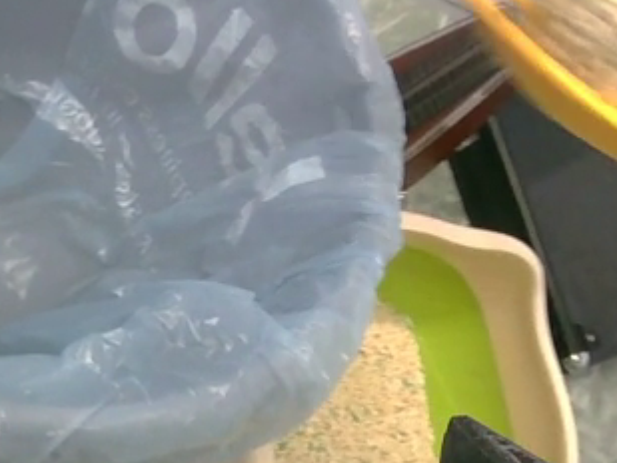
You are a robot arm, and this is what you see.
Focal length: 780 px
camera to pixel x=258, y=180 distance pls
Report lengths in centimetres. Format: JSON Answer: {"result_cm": 30.5}
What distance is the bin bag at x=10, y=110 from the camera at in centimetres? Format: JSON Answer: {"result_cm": 41.4}
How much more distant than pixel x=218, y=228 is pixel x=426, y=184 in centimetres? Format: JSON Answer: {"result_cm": 39.8}
